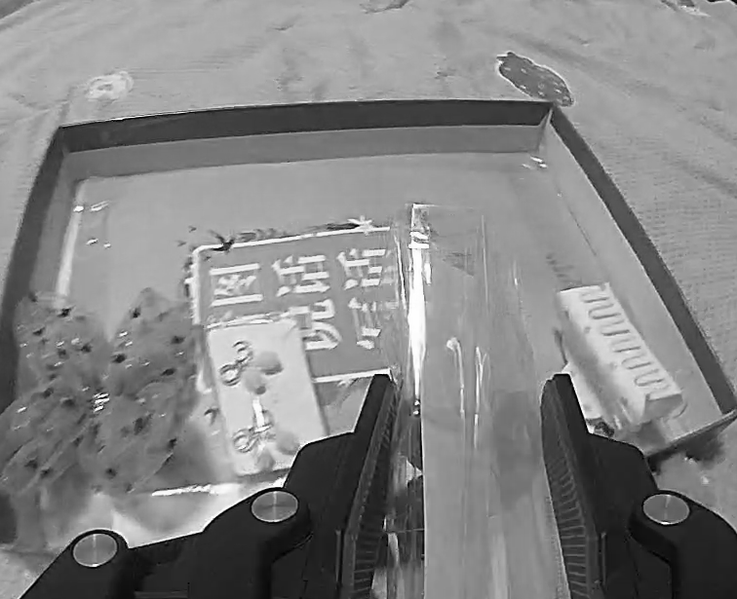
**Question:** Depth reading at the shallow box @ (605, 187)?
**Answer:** 12.2 inches.

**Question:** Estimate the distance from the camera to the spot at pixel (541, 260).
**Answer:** 12.3 inches.

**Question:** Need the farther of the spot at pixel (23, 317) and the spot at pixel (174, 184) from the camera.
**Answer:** The spot at pixel (174, 184).

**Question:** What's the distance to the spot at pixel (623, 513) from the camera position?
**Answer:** 3.0 inches.

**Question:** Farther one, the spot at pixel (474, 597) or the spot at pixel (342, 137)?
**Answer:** The spot at pixel (342, 137).

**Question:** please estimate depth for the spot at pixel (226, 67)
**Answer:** 15.0 inches.

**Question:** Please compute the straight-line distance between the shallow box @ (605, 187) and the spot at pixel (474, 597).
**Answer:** 10.4 inches.

